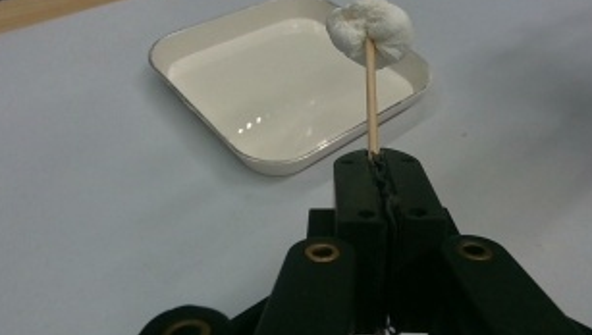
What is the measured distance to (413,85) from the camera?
0.28 meters

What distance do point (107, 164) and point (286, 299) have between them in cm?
21.6

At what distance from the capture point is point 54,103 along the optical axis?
28.5cm

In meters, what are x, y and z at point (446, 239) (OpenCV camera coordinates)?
(0.027, 0.013, 0.073)

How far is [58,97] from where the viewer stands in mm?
288

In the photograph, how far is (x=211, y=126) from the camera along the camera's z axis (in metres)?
0.25

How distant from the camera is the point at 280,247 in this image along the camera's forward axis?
211 millimetres

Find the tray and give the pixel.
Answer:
(261, 76)

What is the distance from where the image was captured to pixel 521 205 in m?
0.23

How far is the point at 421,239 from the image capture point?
0.244ft

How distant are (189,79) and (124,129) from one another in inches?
2.23

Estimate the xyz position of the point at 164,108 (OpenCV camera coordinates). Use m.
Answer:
(-0.084, -0.038, 0.280)

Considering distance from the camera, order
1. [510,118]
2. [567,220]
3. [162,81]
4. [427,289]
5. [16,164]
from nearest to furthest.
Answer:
[427,289] < [567,220] < [16,164] < [510,118] < [162,81]

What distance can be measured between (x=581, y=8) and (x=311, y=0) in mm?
260

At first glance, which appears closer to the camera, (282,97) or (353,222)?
(353,222)

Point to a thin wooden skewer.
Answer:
[369,101]

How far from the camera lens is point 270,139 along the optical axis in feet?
0.85

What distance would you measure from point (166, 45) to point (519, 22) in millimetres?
296
